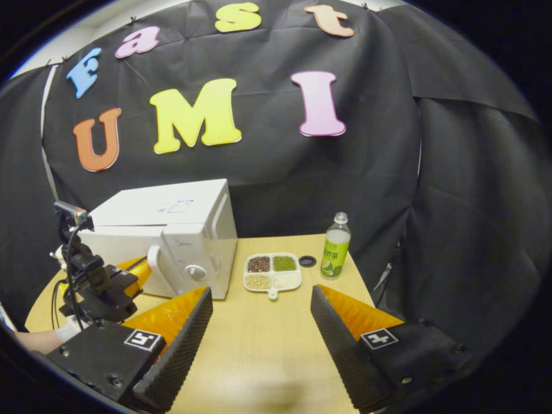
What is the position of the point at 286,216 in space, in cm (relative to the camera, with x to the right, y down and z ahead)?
(4.6, 4.7, 83.0)

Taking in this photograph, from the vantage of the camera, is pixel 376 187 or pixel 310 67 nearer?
pixel 310 67

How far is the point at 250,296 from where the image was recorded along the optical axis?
0.468m

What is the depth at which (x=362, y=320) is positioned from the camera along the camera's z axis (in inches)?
3.48

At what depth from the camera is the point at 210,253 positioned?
1.261 ft

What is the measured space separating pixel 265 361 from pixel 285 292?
22.1cm

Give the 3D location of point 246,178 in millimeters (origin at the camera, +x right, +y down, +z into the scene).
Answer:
(-113, -126, 756)

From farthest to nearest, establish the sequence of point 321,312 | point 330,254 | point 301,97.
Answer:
point 301,97, point 330,254, point 321,312

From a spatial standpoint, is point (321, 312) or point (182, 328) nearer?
point (182, 328)

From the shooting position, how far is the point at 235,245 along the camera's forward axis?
0.637m

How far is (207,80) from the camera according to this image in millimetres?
588

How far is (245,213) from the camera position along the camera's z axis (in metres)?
0.814

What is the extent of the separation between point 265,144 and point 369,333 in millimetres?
722

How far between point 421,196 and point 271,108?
0.763m

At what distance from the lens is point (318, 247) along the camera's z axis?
667 millimetres

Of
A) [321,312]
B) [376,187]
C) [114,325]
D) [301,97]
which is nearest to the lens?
[114,325]

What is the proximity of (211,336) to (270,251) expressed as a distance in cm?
37.0

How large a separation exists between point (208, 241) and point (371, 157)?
0.707 meters

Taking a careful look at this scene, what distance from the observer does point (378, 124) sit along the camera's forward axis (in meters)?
0.671

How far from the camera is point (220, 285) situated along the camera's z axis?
1.390ft

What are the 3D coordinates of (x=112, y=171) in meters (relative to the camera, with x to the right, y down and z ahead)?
(-0.729, -0.193, 0.659)

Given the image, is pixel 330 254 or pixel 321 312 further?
pixel 330 254

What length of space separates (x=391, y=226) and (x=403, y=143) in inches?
17.70
